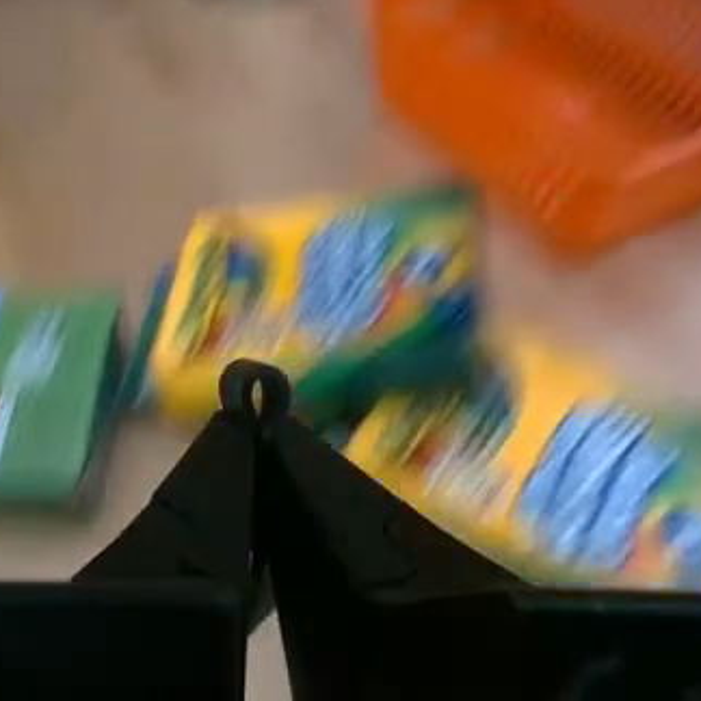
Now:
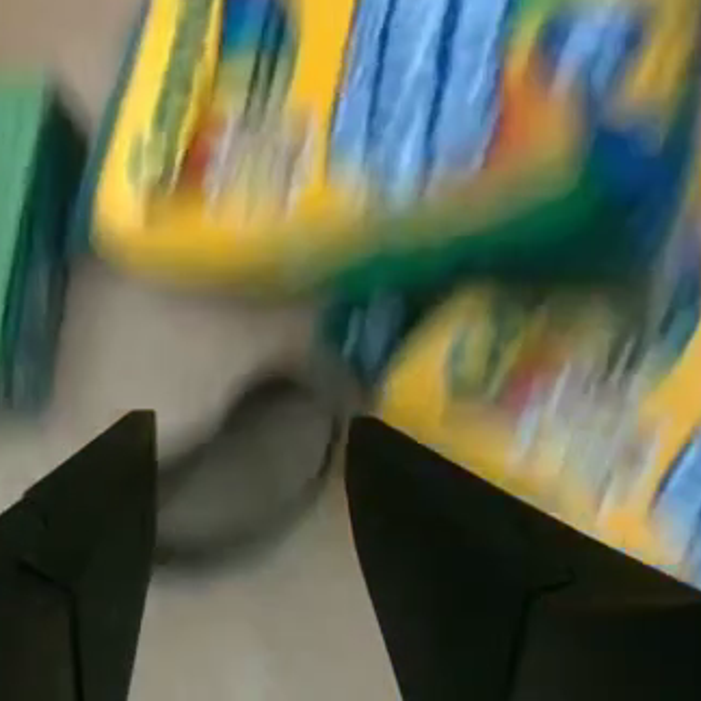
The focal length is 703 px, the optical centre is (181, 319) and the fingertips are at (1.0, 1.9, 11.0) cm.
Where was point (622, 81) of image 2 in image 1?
[442, 276]
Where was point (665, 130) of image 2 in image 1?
[462, 294]
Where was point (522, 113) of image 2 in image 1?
[394, 296]
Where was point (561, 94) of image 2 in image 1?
[412, 285]
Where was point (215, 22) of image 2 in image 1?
[221, 267]
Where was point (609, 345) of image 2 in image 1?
[472, 427]
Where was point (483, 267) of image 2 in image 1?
[388, 383]
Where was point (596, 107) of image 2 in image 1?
[431, 289]
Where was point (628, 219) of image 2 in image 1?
[455, 334]
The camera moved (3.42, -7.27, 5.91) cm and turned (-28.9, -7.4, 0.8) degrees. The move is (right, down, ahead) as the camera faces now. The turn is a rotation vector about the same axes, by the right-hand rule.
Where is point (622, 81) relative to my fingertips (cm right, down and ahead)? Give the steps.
Same point in image 1: (442, 276)
Lens distortion: small
With the camera's turn undone = (442, 276) rotated by (28.9, 7.4, -0.8) degrees = (612, -152)
Disparity in y = -152 − 81 = -233 px
Pixels from centre = -152 − 319 = -471 px
Depth = (focal length × move down − pixels from centre × move ahead) / disparity = (703 × (-7.27) − (-471) × 5.91) / (-233) = (-5110.81 − (-2783.61)) / (-233) = -2327.2 / (-233) = 10.0 cm
Right of the camera = (x − centre x) × depth / focal length = (622 − 181) × 10.0 / 703 = 6.3 cm
Down from the camera = (y − centre y) × depth / focal length = (81 − 319) × 10.0 / 703 = -3.4 cm
From the fingertips = (right, down, depth) − fingertips = (6.3, -3.4, 10.0) − (1.0, 1.9, 11.0) = (5.3, -5.3, -1.0) cm
Is that point where the fingertips would close? no
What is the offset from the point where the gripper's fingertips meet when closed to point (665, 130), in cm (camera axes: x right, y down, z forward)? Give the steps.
Same point in image 1: (462, 294)
Lens distortion: small
With the camera's turn undone = (462, 294) rotated by (28.9, 7.4, -0.8) degrees = (634, -126)
Disparity in y = -126 − 130 = -256 px
Pixels from centre = -126 − 319 = -445 px
Depth = (focal length × move down − pixels from centre × move ahead) / disparity = (703 × (-7.27) − (-445) × 5.91) / (-256) = (-5110.81 − (-2629.95)) / (-256) = -2480.86 / (-256) = 9.7 cm
Right of the camera = (x − centre x) × depth / focal length = (665 − 181) × 9.7 / 703 = 6.7 cm
Down from the camera = (y − centre y) × depth / focal length = (130 − 319) × 9.7 / 703 = -2.6 cm
From the fingertips = (right, down, depth) − fingertips = (6.7, -2.6, 9.7) − (1.0, 1.9, 11.0) = (5.7, -4.5, -1.3) cm
Is that point where the fingertips would close? no
